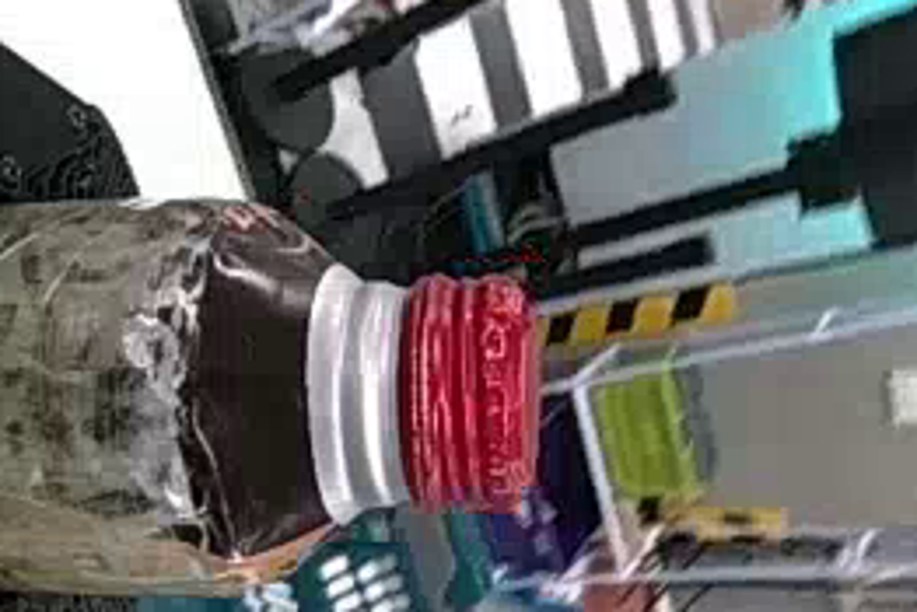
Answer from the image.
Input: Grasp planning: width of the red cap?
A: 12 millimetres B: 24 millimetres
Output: B: 24 millimetres
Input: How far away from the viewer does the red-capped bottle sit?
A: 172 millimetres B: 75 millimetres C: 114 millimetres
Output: C: 114 millimetres
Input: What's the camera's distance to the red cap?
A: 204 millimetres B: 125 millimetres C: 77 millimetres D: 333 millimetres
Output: B: 125 millimetres
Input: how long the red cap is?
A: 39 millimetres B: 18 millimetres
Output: A: 39 millimetres
